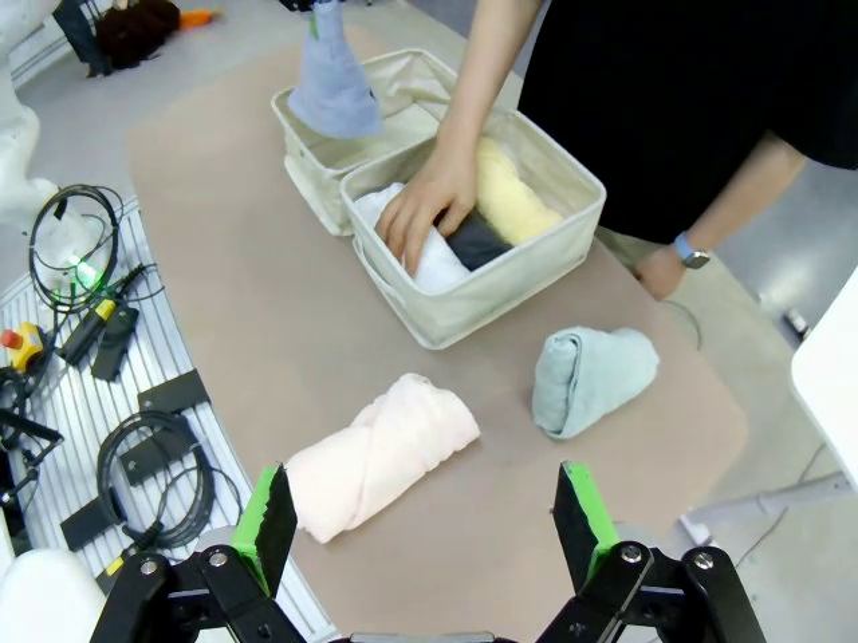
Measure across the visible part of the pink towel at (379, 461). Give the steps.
Physical size ≈ 9.3 cm
Endpoints: (351, 423), (401, 491)
Size in the image = √((401 − 351)² + (491 − 423)²) = 84 px
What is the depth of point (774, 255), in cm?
177.5
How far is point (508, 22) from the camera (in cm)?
54.7
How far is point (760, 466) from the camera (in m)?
1.413
